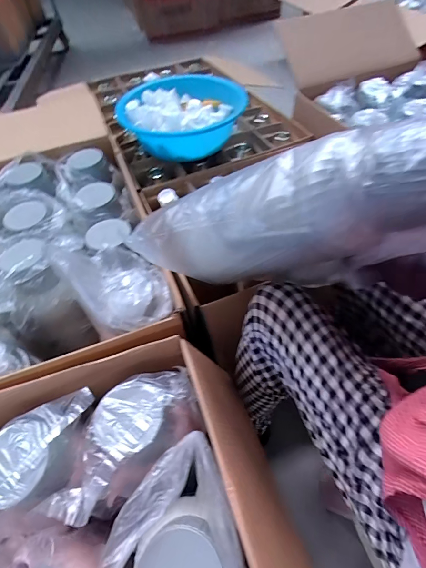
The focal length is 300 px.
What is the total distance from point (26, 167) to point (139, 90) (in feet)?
1.43

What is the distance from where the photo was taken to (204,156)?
2.921 feet

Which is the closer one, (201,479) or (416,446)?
(416,446)

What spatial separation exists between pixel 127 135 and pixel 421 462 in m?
1.11

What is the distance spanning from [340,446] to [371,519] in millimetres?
83

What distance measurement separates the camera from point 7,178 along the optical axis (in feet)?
2.54

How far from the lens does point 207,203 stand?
1.290 ft

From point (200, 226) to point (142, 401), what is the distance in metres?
0.26

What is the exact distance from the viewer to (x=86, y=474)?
0.39 m

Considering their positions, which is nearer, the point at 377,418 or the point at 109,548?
the point at 109,548

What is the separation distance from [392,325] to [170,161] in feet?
2.45

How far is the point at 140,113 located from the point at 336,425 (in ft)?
3.05

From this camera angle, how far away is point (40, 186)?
0.87m

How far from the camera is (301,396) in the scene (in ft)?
1.35

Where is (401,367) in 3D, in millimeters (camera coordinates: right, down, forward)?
(299, 131, 469)

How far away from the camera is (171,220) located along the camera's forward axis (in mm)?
419

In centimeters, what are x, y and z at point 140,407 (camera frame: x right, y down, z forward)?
(-10.4, 17.7, 42.4)

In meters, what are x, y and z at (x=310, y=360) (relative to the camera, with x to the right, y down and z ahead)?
(0.133, 0.104, 0.402)

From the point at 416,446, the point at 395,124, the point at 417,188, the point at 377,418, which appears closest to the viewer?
the point at 416,446

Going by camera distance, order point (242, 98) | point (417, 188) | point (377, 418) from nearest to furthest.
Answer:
point (417, 188), point (377, 418), point (242, 98)

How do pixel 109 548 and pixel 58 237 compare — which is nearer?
pixel 109 548

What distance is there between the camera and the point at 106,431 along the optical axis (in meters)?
0.41

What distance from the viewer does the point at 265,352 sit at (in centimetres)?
47.3
